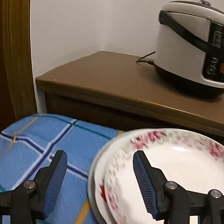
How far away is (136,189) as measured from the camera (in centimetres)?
16.1

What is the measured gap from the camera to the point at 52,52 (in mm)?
345

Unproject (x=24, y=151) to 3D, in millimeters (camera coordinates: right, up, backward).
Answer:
(-120, -55, -189)

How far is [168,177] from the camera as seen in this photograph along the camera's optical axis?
7.25 inches

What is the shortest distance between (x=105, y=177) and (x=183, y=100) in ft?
0.743

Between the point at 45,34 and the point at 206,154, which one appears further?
the point at 45,34

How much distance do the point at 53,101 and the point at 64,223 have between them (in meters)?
0.267

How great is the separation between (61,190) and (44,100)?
0.240 meters

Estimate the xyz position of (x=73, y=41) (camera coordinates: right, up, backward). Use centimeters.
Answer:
(-10.8, 20.5, -41.8)

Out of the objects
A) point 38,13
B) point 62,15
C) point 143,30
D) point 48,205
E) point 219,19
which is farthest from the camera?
point 143,30

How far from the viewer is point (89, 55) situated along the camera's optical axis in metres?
0.539

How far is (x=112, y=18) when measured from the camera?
0.563 meters

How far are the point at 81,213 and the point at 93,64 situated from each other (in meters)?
0.386

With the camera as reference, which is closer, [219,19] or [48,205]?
[48,205]

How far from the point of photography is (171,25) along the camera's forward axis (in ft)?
0.887

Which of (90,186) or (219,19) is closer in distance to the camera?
(90,186)

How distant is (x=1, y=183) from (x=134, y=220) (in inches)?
6.11

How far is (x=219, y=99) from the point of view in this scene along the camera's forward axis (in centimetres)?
32.7

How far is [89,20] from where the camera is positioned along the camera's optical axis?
46.3cm

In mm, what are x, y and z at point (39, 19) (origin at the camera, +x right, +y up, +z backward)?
(-144, 191, -261)

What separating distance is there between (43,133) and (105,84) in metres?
0.151

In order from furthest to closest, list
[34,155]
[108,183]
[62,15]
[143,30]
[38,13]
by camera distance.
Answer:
[143,30] → [62,15] → [38,13] → [34,155] → [108,183]

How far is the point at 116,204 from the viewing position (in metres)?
0.130
